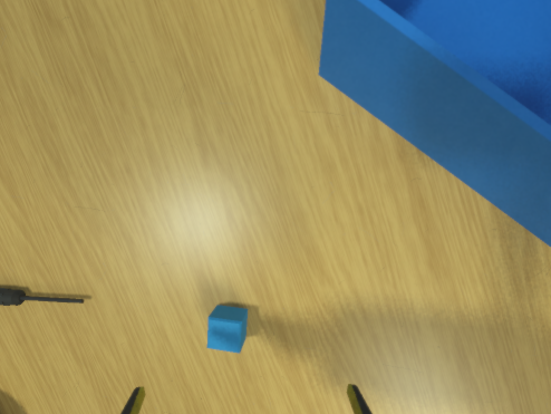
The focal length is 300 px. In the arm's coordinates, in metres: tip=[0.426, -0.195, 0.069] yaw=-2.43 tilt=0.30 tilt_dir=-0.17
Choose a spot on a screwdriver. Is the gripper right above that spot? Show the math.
Screwdriver: pixel (0, 296)
Going straight down, the gripper lands at: (265, 327)
Offset right in the image: about -0.181 m
Offset up in the image: about 0.012 m
Image right, in the arm's axes = (cos(yaw), sin(yaw)) = (cos(-2.43), sin(-2.43)) = (-0.757, -0.653)
Image up, in the arm's axes = (-sin(yaw), cos(yaw)) = (0.653, -0.757)
Move = offset right * image right + offset up * image up = -0.181 * (-0.757, -0.653) + 0.012 * (0.653, -0.757) = (0.145, 0.109) m
New position = tip + move = (0.426, -0.195) + (0.145, 0.109) = (0.571, -0.086) m
Distance to move = sqrt(0.145^2 + 0.109^2) = 0.181 m
Lined up (within 0.02 m)? 0.181 >= 0.02, so no
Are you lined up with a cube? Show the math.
Cube: pixel (226, 328)
Going straight down, the gripper lands at: (265, 327)
Offset right in the image: about -0.019 m
Offset up in the image: about 0.007 m
Image right, in the arm's axes = (cos(yaw), sin(yaw)) = (cos(-2.43), sin(-2.43)) = (-0.757, -0.653)
Image up, in the arm's axes = (-sin(yaw), cos(yaw)) = (0.653, -0.757)
Move = offset right * image right + offset up * image up = -0.019 * (-0.757, -0.653) + 0.007 * (0.653, -0.757) = (0.019, 0.007) m
New position = tip + move = (0.426, -0.195) + (0.019, 0.007) = (0.445, -0.188) m
Distance to move = sqrt(0.019^2 + 0.007^2) = 0.02025 m
Lined up (within 0.02 m)? 0.02025 >= 0.02, so no
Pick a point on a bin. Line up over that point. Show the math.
Bin: pixel (469, 115)
Going straight down, the gripper lands at: (265, 327)
Offset right in the image: about 0.074 m
Offset up in the image: about 0.110 m
Image right, in the arm's axes = (cos(yaw), sin(yaw)) = (cos(-2.43), sin(-2.43)) = (-0.757, -0.653)
Image up, in the arm's axes = (-sin(yaw), cos(yaw)) = (0.653, -0.757)
Move = offset right * image right + offset up * image up = 0.074 * (-0.757, -0.653) + 0.110 * (0.653, -0.757) = (0.016, -0.132) m
New position = tip + move = (0.426, -0.195) + (0.016, -0.132) = (0.442, -0.327) m
Distance to move = sqrt(0.016^2 + (-0.132)^2) = 0.133 m
Lined up before the move (within 0.02 m)? 0.133 >= 0.02, so no
